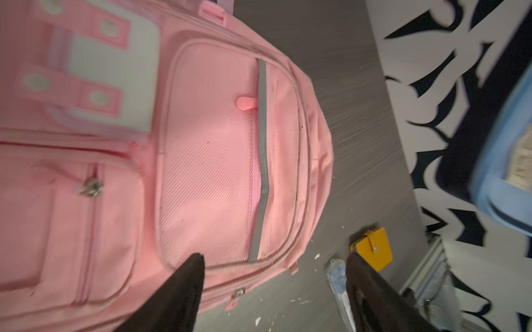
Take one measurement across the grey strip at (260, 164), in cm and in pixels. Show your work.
Actual span ≈ 21.1 cm
Edge pixels: (257, 259), (265, 66)
Span in pixels = √((265 - 257)² + (259 - 66)²) = 193 px
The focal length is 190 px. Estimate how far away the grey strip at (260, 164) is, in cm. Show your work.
Distance = focal length · actual span / span in pixels = 190 · 21.1 / 193 = 20.8 cm
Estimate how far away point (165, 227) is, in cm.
15.9
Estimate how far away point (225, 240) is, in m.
0.18
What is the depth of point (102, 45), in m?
0.16
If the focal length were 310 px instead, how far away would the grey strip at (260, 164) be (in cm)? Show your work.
Distance = focal length · actual span / span in pixels = 310 · 21.1 / 193 = 33.9 cm
